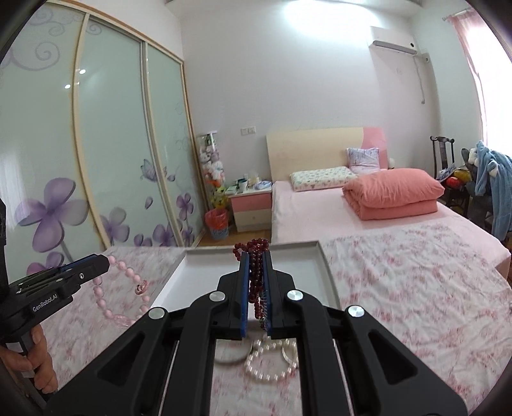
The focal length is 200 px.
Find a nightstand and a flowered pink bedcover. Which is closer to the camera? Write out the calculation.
Nightstand: at (251, 207), depth ≈ 213.6 cm
Flowered pink bedcover: at (404, 289), depth ≈ 25.6 cm
Depths: 25.6 < 213.6
Closer to the camera: flowered pink bedcover
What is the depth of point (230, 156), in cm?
234.2
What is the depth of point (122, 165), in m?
1.127
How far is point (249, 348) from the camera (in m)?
0.231
